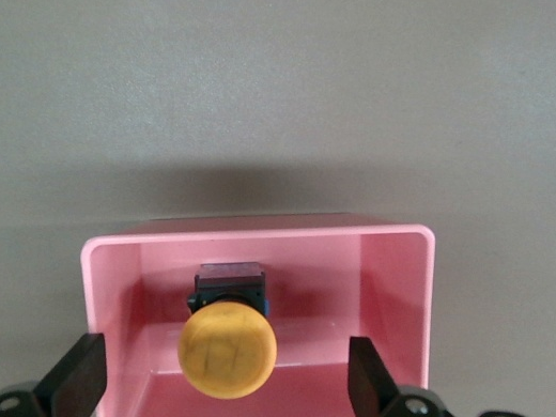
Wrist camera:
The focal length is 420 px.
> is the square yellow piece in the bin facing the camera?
the yellow piece is round, not square
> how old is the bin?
can't tell from a photo
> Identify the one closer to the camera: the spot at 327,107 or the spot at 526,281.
Of the spot at 526,281 and the spot at 327,107, the one nearer the lens is the spot at 327,107.
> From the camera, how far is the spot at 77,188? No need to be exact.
Along the camera's viewing axis, the spot at 77,188 is 222 mm out.
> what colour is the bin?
the bin is pink.
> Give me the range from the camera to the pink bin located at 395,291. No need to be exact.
The pink bin located at 395,291 is at a depth of 213 mm.
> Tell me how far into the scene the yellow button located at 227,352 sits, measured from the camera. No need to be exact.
From where the picture was taken, the yellow button located at 227,352 is about 156 mm away.
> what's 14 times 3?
it's 42
